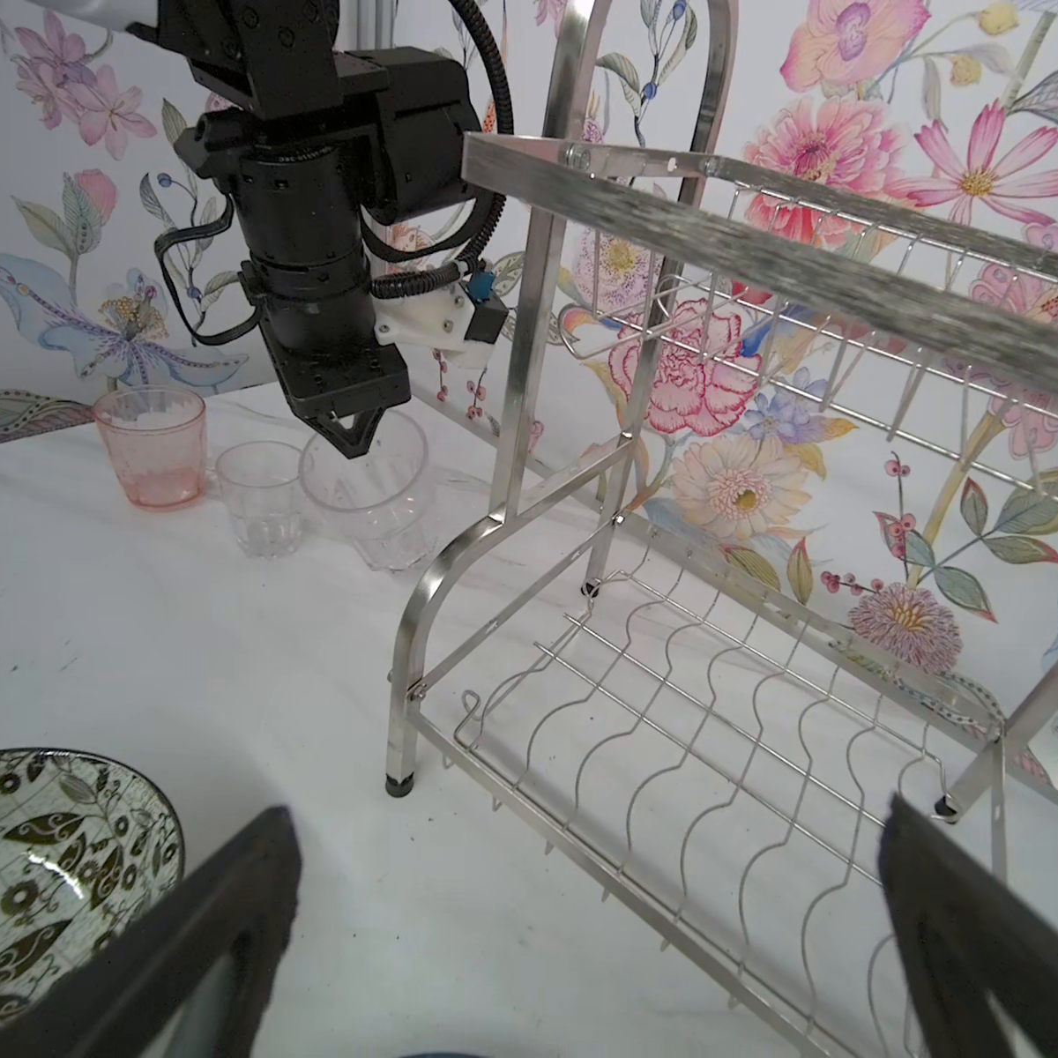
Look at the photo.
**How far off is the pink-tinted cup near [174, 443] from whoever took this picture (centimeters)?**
Its depth is about 46.7 centimeters.

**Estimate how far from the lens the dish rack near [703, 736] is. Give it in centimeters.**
The camera is 43.6 centimeters from the dish rack near [703, 736].

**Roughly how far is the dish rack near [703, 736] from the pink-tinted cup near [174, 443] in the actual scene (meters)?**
Best guess: 0.459 meters.

